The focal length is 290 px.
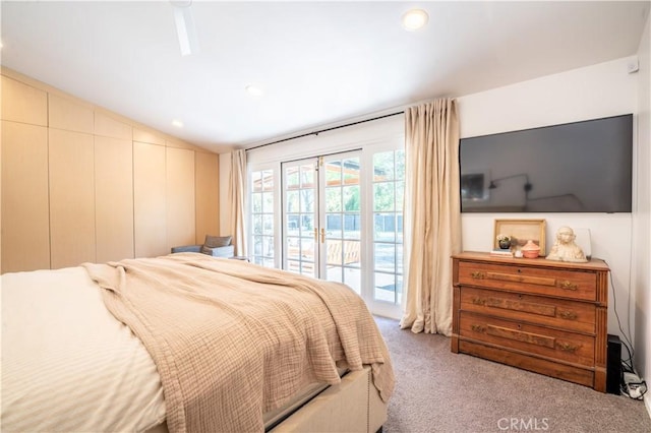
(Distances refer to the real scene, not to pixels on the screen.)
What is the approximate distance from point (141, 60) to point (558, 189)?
13.3 feet

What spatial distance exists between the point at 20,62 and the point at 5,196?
1.51m

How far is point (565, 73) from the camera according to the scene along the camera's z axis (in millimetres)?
2434

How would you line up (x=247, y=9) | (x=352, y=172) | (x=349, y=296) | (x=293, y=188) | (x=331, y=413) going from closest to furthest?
(x=331, y=413) < (x=349, y=296) < (x=247, y=9) < (x=352, y=172) < (x=293, y=188)

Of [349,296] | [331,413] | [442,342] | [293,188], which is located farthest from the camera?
[293,188]

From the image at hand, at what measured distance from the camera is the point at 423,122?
303 centimetres

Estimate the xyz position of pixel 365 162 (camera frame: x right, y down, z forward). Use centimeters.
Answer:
(49, -67, 360)

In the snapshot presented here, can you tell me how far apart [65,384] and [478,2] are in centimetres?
270

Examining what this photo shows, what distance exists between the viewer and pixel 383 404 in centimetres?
159

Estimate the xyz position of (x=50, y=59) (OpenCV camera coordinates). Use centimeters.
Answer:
(-294, -168, 314)

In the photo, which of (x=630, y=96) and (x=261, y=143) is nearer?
(x=630, y=96)

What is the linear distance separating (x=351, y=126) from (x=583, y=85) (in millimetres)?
2215

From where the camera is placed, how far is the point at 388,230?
346 cm

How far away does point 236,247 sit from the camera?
16.6 ft

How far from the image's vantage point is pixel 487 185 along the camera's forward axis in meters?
2.76

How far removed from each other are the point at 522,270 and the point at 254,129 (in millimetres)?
3650

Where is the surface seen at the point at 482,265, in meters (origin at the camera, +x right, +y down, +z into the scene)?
(1.29, 0.41, 2.41)

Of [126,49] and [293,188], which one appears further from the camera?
[293,188]

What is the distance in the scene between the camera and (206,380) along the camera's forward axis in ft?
3.03

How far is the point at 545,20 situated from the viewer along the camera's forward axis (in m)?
1.95

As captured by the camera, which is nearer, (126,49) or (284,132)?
(126,49)

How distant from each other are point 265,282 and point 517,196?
2.32 m

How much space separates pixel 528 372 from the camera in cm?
221
